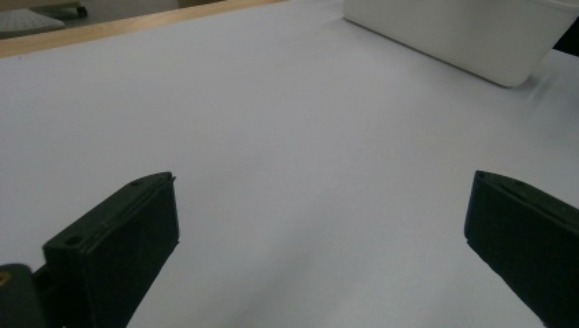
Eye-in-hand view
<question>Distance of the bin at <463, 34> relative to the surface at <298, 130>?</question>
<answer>I'd say 250 mm.</answer>
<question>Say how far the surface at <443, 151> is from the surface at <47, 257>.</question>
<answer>Estimated: 267 mm.</answer>
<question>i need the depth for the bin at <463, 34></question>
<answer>344 mm or so.</answer>
